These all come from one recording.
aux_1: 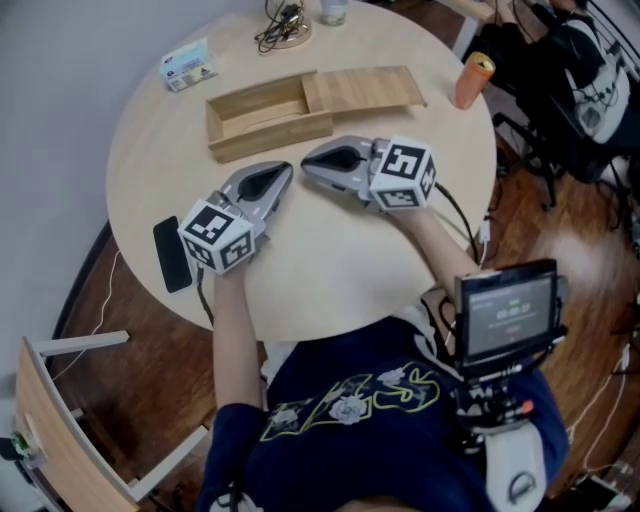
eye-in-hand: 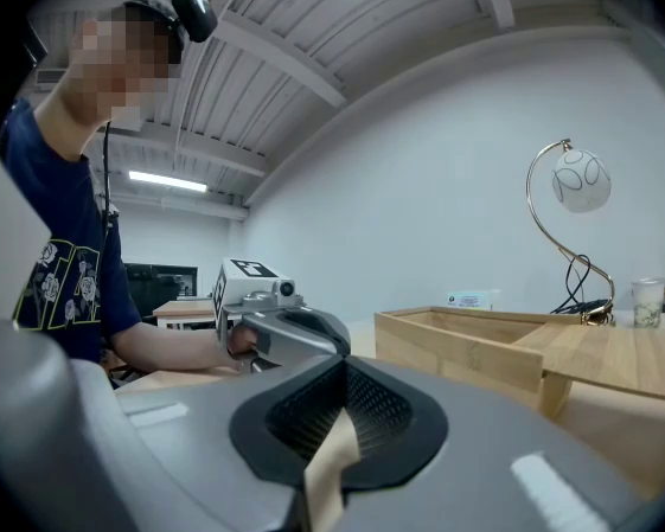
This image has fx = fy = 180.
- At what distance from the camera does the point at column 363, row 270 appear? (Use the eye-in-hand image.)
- around 142 centimetres
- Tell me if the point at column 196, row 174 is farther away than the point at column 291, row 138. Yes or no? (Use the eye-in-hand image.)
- yes
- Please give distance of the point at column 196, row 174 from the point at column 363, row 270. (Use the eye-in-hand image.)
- around 370 centimetres
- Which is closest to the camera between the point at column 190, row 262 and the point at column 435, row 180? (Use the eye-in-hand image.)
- the point at column 435, row 180
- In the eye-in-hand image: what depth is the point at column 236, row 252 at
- around 354 centimetres
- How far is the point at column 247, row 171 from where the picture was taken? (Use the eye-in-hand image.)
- around 253 centimetres
